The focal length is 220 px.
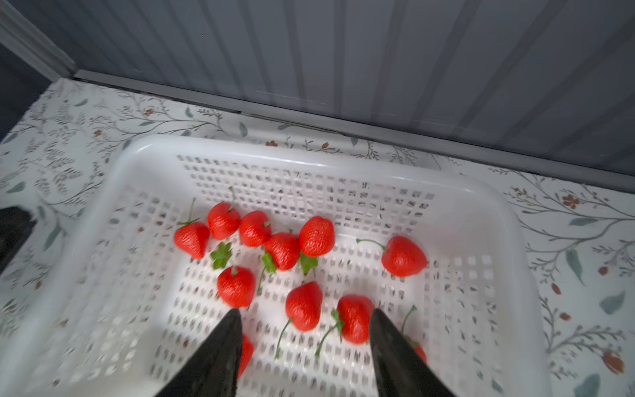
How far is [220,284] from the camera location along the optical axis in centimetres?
22.8

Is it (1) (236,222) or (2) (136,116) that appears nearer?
(1) (236,222)

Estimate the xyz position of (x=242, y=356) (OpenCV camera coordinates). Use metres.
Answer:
(-0.022, 0.053, 0.078)

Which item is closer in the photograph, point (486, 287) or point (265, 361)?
point (486, 287)

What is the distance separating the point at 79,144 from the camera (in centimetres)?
37.4

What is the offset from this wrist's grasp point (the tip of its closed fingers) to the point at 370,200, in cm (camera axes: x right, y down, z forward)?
(5.7, -4.6, 10.9)

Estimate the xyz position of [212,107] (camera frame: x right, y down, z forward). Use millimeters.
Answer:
(-163, -139, 382)

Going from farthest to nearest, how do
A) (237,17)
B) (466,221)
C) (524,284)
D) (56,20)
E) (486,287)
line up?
1. (56,20)
2. (237,17)
3. (466,221)
4. (486,287)
5. (524,284)

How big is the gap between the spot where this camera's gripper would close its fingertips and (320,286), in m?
0.16

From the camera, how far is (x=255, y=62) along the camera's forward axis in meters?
0.31

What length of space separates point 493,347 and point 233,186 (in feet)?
0.81

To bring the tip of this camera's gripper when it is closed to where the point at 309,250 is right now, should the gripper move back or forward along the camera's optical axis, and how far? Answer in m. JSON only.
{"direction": "forward", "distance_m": 0.138}

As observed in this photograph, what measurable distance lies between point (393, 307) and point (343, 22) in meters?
0.28

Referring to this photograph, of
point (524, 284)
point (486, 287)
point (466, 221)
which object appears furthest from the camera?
point (466, 221)

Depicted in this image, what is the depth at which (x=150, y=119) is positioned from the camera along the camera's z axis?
37.4 centimetres

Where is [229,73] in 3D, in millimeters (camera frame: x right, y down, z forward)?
(-120, -174, 343)

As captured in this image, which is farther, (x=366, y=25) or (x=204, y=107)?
(x=204, y=107)

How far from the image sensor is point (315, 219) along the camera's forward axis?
0.24m

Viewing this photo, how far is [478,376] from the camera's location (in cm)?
16.6

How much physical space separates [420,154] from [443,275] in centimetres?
14.4

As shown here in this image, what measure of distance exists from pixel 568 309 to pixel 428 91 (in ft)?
0.81

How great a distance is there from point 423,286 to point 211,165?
9.56 inches

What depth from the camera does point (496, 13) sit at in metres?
0.18

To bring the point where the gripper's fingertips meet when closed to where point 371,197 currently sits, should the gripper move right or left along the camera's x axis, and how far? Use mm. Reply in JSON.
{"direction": "right", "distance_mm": 57}

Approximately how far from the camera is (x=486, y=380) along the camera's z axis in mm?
159

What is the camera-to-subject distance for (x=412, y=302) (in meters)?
0.23

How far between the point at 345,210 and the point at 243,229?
0.11 meters
